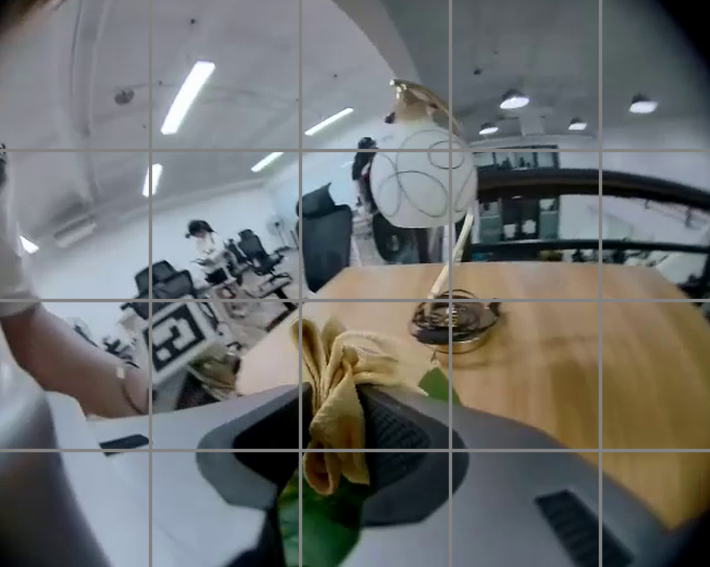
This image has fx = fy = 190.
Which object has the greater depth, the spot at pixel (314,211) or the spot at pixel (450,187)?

The spot at pixel (314,211).

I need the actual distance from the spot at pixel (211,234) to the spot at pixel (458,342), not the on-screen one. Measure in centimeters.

239.5 centimeters.

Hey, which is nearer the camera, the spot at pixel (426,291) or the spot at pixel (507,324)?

The spot at pixel (507,324).

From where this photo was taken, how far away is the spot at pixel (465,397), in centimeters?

22.5 centimeters.

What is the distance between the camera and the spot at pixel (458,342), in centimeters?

28.4 centimeters.

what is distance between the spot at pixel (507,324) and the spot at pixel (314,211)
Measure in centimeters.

112.5 centimeters.

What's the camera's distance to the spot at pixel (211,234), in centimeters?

176.7 centimeters.

